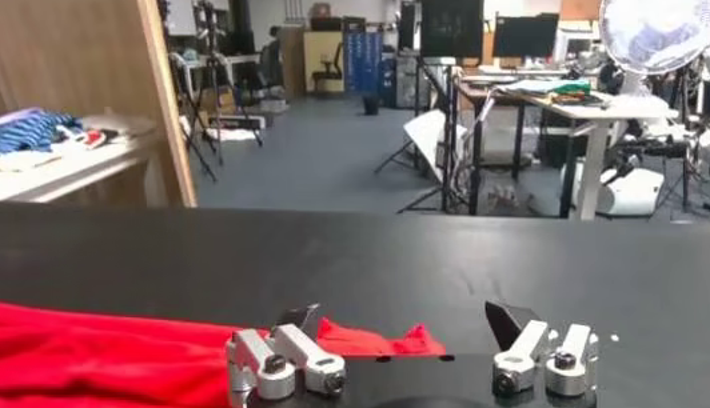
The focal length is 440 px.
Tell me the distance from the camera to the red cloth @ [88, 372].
~0.33 meters.
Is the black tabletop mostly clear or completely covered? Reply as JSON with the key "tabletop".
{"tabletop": "mostly clear"}
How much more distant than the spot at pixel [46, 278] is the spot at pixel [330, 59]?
~6.71 meters.
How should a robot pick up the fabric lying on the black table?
Pinch a raised fold or edge gently and lift slowly so the fabric doesn't snag or drag.
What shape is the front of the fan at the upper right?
Round
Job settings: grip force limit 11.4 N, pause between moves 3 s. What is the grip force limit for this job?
The grip force limit is 11.4 N.
